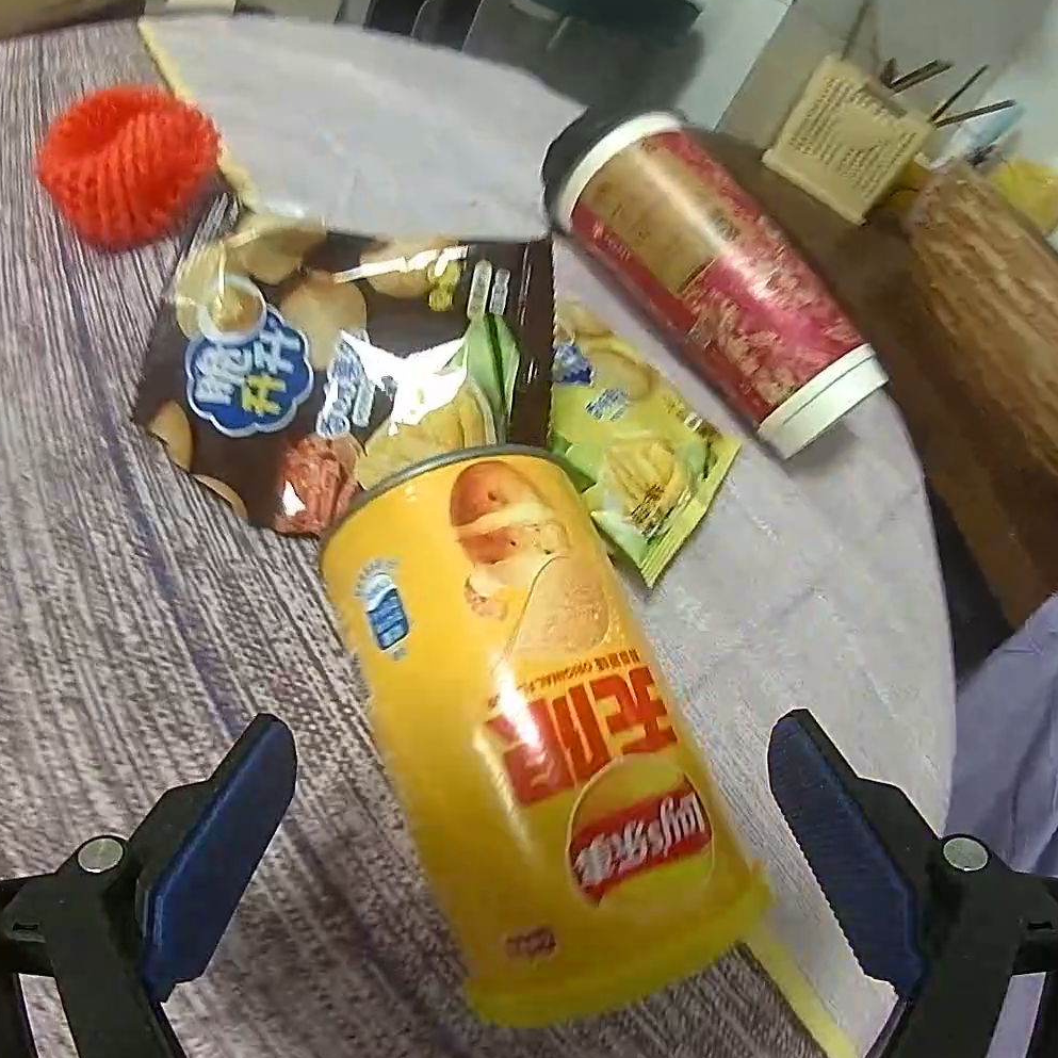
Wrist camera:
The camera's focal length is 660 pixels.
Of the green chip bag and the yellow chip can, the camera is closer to the yellow chip can.
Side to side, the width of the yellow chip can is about 5.8 cm.
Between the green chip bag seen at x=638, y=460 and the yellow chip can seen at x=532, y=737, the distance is 14.4 cm.
